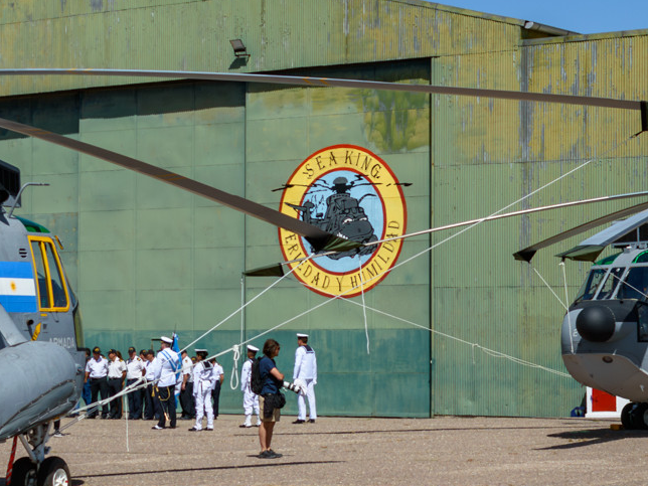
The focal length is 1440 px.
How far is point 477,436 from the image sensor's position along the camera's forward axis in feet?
77.5

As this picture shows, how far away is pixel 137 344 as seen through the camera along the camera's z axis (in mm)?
32661

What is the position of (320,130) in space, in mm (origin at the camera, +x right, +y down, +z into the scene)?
(-88, -2376, 30524)

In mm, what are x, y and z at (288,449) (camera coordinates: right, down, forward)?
(-535, 3022, 21262)

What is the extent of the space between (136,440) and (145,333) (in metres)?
8.31

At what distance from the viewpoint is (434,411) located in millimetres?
29912

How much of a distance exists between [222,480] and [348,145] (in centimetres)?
1493

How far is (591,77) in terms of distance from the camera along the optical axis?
27.9m

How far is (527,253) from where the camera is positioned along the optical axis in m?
21.4

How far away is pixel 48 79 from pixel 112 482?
18.3 meters

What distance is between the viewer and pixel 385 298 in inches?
1190

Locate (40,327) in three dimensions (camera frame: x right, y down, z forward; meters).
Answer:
(-2.88, 0.86, 14.52)

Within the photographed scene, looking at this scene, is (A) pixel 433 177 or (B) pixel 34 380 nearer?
(B) pixel 34 380

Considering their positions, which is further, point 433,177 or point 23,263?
point 433,177

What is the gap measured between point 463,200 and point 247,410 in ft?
19.9

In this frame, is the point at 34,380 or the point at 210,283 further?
the point at 210,283

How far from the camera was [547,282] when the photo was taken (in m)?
28.2

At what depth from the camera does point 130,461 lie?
1927 centimetres

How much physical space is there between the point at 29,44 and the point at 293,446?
46.6 ft

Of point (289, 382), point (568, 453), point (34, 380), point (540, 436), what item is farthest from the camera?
point (289, 382)

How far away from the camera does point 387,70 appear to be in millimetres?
29887

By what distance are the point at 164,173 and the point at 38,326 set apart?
295cm

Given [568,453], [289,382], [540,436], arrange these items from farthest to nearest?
[289,382] > [540,436] > [568,453]
